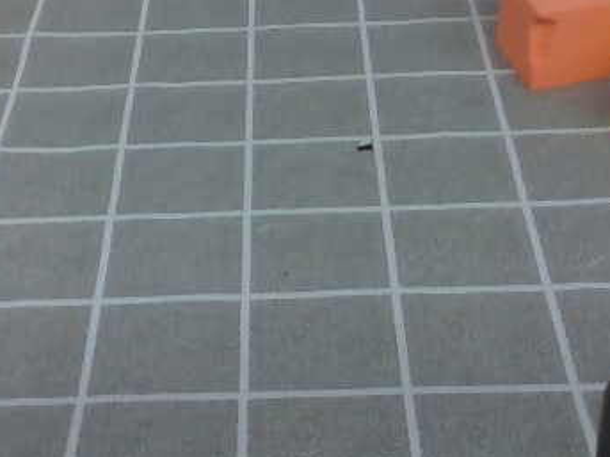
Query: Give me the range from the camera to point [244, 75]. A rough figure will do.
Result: Approximately 0.43 m.
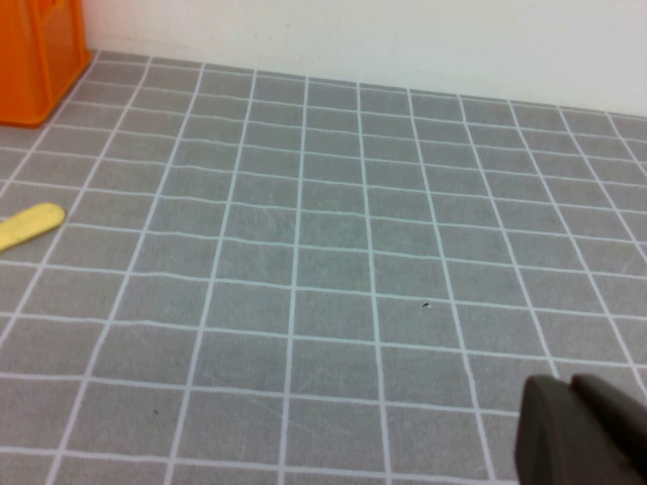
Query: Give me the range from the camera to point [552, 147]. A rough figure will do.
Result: Approximately 0.59 m.
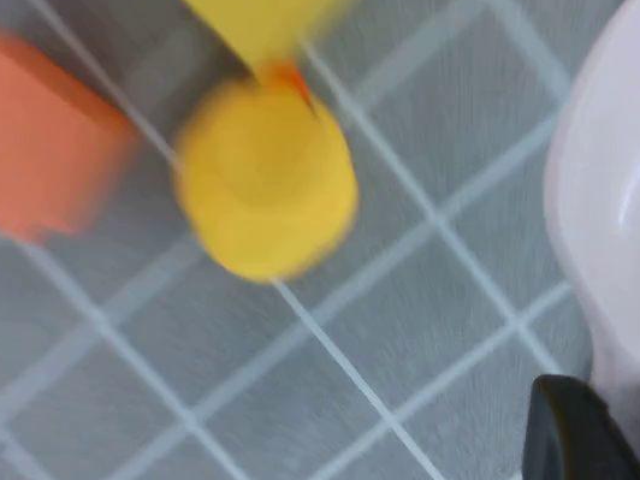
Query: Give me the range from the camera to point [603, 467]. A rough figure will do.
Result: Approximately 0.08 m.
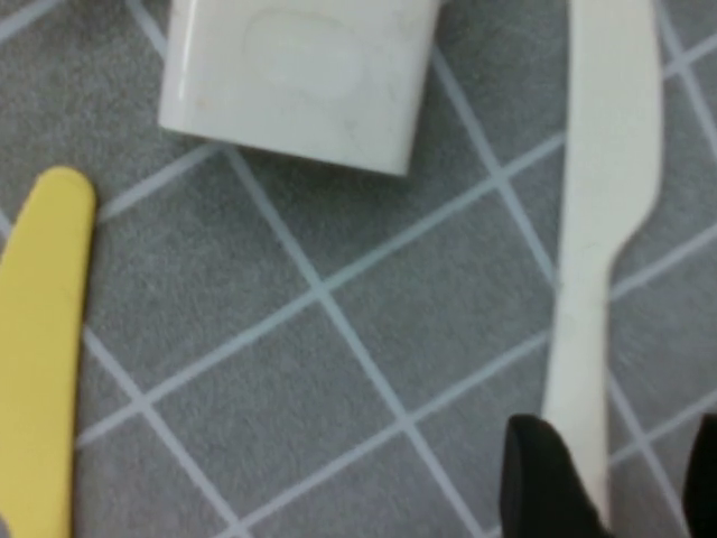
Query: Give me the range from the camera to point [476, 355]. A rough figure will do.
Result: Approximately 0.16 m.
